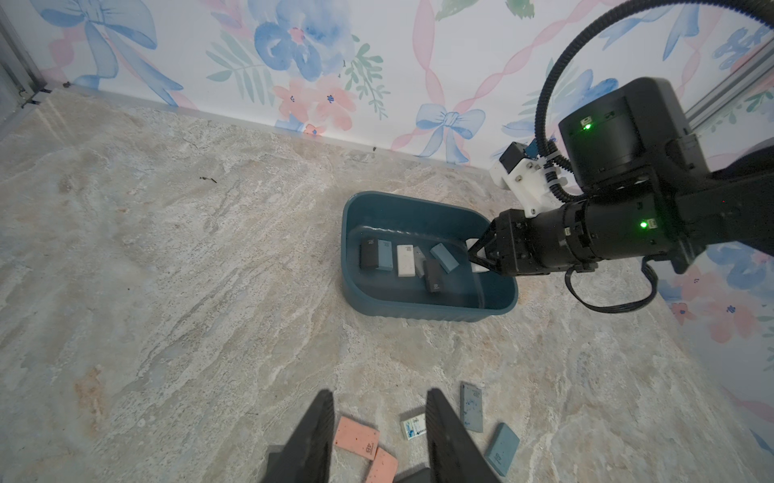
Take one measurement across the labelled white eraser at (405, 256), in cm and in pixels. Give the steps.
Real size ≈ 4.5 cm
Opposite edges: (405, 244), (406, 276)
Size in pixels = √((406 - 405)² + (276 - 244)²) = 32 px
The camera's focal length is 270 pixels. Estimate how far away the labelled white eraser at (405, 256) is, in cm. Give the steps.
Distance = focal length × real size / size in pixels = 270 × 4.5 / 32 = 38.0 cm
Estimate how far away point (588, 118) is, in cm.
21.2
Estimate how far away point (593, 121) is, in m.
0.209
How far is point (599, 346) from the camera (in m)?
0.447
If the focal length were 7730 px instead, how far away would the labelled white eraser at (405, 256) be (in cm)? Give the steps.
Distance = focal length × real size / size in pixels = 7730 × 4.5 / 32 = 1087.0 cm
